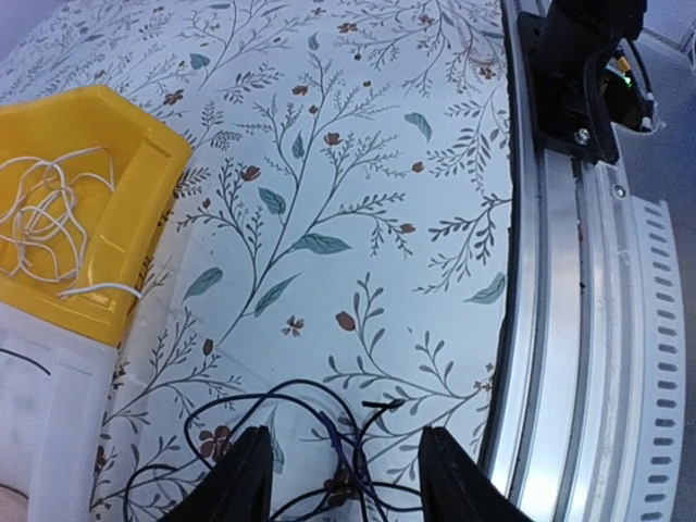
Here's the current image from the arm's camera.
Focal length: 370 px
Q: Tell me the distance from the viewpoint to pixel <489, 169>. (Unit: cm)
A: 21.6 cm
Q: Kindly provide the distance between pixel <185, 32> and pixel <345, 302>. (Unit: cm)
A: 32.1 cm
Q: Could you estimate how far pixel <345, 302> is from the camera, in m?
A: 0.182 m
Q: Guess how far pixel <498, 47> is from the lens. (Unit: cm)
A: 27.7 cm
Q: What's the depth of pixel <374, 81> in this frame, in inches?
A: 10.0 in
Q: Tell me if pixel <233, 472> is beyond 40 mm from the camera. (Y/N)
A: Y
